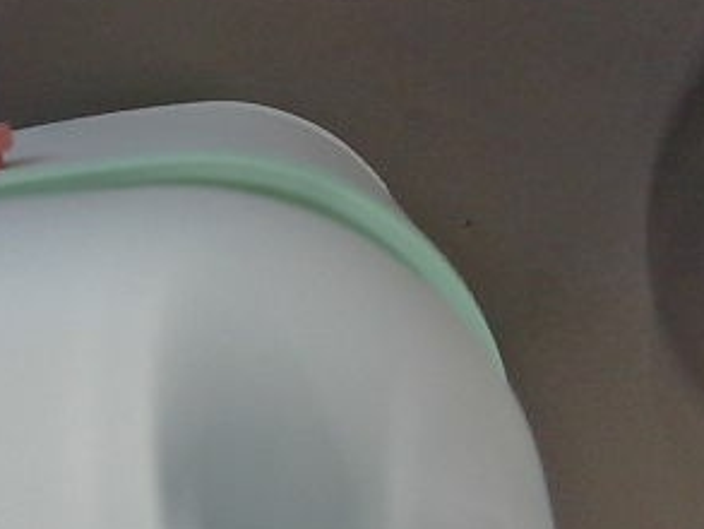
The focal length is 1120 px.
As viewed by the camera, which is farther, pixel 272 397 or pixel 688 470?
pixel 688 470

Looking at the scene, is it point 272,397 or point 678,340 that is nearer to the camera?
point 272,397

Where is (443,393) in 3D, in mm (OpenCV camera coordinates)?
(14, 20, 178)

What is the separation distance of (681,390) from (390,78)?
0.144 m

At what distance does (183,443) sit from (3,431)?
0.028 metres

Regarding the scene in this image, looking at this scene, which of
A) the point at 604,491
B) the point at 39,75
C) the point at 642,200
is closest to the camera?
the point at 39,75

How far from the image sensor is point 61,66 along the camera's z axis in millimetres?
341

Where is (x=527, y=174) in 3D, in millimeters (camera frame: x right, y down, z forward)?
(56, -29, 360)

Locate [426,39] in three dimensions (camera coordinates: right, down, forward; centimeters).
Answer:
(2.3, -7.0, 34.7)

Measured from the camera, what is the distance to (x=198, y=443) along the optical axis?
171 millimetres

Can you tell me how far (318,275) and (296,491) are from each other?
34 millimetres

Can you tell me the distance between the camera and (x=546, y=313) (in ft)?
1.222

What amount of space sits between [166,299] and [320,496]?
0.126 ft

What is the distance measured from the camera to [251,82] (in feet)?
1.138

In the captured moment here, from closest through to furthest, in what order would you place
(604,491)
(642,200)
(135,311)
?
(135,311) → (642,200) → (604,491)

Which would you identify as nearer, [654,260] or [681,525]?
[654,260]

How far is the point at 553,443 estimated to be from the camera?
0.384 metres

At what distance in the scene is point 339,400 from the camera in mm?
172

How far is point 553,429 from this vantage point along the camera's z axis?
0.383 m

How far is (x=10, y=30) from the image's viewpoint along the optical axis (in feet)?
1.107

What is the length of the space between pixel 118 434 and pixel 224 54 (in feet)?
0.643

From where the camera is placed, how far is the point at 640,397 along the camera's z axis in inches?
15.04

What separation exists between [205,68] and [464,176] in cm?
8.9
